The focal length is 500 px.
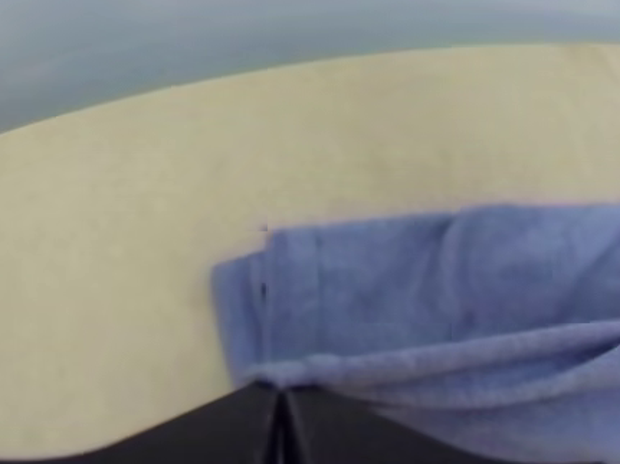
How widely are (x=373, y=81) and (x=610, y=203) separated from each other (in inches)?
6.71

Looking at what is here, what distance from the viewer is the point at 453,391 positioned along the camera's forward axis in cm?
21.1

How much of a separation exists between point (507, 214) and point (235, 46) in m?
0.296

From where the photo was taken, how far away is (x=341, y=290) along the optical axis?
0.229 meters

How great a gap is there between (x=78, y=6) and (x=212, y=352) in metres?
0.302

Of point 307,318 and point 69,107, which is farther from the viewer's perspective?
point 69,107

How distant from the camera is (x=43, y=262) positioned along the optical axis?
0.240 meters

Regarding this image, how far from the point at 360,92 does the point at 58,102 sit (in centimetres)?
29.9

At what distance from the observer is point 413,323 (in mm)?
227

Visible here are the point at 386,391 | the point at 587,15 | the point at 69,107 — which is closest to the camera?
the point at 386,391

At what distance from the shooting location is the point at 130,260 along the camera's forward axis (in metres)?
0.243

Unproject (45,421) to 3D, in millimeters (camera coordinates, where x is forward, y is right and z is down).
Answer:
(206, -129, 92)

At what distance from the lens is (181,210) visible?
0.257 meters

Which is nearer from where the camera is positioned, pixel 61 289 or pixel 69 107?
pixel 61 289

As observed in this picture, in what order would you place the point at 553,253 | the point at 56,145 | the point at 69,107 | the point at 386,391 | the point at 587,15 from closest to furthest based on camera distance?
1. the point at 386,391
2. the point at 553,253
3. the point at 56,145
4. the point at 69,107
5. the point at 587,15

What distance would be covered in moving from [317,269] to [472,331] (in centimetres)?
8.0

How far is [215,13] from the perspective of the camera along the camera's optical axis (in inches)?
15.39

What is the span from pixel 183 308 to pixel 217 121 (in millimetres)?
113

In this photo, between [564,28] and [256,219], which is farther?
[564,28]

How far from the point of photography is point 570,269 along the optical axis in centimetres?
24.1

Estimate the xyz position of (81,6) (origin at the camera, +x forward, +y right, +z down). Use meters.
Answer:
(0.341, -0.181, -0.186)

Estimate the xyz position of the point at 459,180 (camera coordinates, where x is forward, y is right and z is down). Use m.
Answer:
(0.274, 0.085, -0.030)

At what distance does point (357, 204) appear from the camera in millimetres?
263
